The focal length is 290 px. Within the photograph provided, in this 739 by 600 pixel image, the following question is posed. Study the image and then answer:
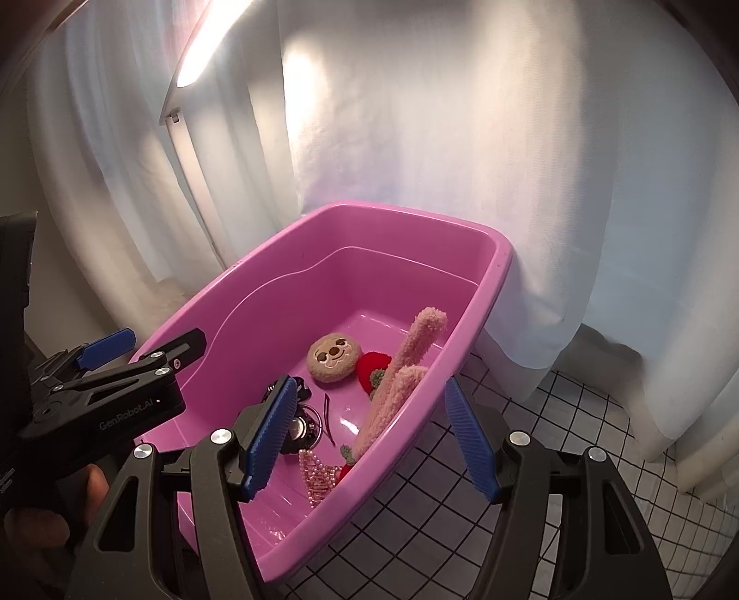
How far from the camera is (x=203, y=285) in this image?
0.49 m

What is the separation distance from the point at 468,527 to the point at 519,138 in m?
0.37

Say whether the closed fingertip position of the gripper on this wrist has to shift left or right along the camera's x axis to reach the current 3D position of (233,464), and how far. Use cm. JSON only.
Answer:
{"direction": "left", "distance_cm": 4.1}

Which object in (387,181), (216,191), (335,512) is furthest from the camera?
(216,191)

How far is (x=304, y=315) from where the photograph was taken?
0.39 m

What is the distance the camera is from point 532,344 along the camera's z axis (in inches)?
10.39

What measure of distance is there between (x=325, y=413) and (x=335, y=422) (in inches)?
0.77

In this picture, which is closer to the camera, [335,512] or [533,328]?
[335,512]

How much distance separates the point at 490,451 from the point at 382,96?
0.35m

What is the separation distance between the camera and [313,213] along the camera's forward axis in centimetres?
35.3

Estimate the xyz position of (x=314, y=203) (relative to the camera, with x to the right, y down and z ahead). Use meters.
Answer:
(-0.077, -0.151, 0.363)

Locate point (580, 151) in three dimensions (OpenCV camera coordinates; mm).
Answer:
(136, -106, 123)

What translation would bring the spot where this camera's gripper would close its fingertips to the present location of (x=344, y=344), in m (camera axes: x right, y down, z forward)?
(-0.037, 0.004, 0.251)

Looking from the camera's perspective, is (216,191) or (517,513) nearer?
(517,513)

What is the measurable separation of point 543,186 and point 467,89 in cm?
14.8

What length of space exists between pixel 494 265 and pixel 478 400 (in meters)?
0.19

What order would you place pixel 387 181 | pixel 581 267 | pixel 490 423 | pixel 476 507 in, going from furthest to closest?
pixel 387 181 > pixel 476 507 > pixel 581 267 > pixel 490 423

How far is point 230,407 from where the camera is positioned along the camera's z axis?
1.056ft

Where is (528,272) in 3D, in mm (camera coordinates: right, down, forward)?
(144, -39, 231)

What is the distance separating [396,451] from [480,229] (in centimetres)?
22.8

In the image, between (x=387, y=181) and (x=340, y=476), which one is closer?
(x=340, y=476)

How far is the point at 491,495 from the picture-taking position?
0.206ft

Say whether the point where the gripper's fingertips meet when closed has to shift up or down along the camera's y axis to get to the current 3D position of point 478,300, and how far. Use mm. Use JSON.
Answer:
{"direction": "up", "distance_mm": 47}

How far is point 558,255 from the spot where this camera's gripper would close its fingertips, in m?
0.18

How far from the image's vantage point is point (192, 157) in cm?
32.8

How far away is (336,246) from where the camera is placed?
39.2cm

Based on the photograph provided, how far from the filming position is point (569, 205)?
0.15 meters
